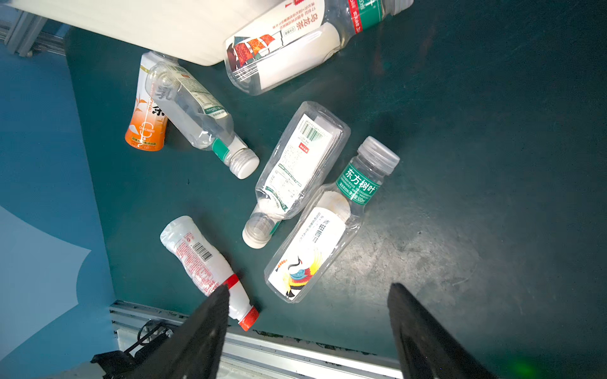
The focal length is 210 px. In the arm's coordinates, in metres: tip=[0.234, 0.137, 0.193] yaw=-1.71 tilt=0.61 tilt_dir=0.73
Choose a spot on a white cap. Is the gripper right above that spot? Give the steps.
White cap: pixel (374, 152)
Going straight down, the gripper lands at: (373, 205)
Gap right in the picture ~ 0.007 m
Gap up in the picture ~ 0.060 m
Picture right, in the arm's axes = (cos(yaw), sin(yaw)) = (cos(-1.71), sin(-1.71)) = (-0.139, -0.990)
Picture up, in the arm's axes = (-sin(yaw), cos(yaw)) = (0.990, -0.139)
Move = gap right * picture right + gap up * picture up = 0.007 * (-0.139, -0.990) + 0.060 * (0.990, -0.139) = (0.058, -0.015) m
New position = tip + move = (0.234, 0.137) + (0.058, -0.015) = (0.292, 0.122) m
Length of the move = sqrt(0.058**2 + (-0.015)**2) = 0.060 m
Lined up (within 0.02 m)? 0.060 >= 0.02, so no
